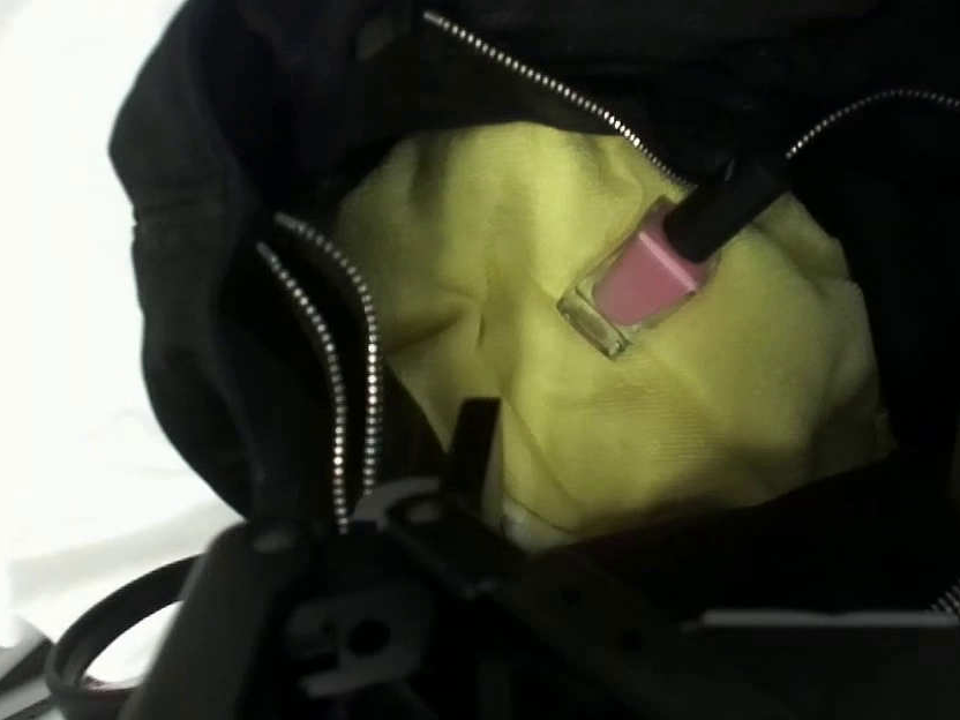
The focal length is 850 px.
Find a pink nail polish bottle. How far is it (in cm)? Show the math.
Pixel: (646, 277)
Opposite edges: (611, 253), (670, 312)
Size in the image = √((670 − 611)² + (312 − 253)²) = 83 px
Actual size ≈ 2.6 cm
Distance = focal length × actual size ÷ size in the image = 850 × 2.6 ÷ 83 = 26.6 cm
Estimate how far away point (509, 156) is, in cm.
27.7
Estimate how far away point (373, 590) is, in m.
0.111
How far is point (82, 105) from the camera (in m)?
0.330
